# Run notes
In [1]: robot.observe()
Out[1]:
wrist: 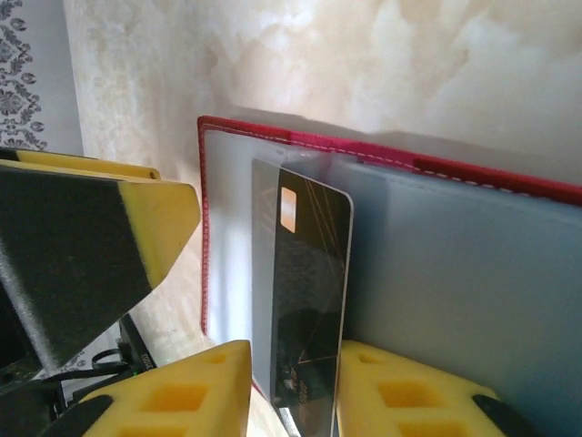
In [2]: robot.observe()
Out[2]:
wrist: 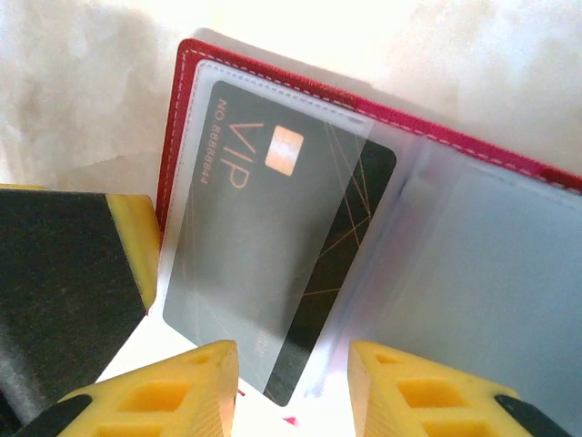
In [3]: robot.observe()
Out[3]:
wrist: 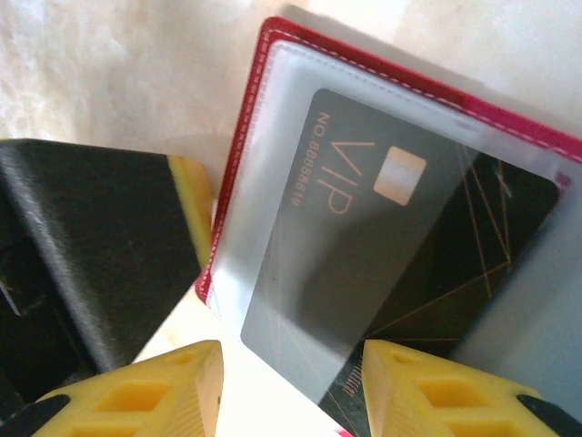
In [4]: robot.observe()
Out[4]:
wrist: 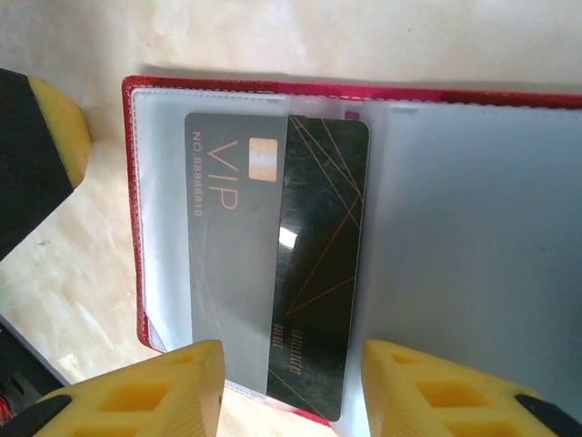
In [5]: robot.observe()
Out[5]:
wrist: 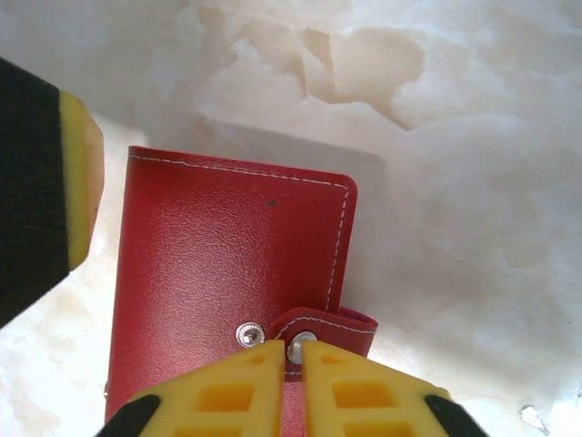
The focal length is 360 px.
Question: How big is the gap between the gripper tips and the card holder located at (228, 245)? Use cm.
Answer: Estimated at 3.5 cm.

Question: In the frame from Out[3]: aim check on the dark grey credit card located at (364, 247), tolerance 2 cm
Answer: no

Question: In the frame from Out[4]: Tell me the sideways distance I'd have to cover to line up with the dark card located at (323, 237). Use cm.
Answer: Probably 0.7 cm to the right.

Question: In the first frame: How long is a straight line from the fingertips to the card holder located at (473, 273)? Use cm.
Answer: My estimate: 5.0 cm.

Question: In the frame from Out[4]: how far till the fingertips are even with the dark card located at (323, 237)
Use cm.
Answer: 0.8 cm from the fingertips.

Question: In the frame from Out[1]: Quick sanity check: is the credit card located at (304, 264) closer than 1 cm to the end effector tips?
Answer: no

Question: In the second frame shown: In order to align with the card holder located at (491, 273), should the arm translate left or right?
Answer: From what I can see, right.

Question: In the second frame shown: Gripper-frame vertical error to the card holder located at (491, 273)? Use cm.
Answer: Target offset 2.4 cm up.

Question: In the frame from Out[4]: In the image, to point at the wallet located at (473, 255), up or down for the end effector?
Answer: Up.

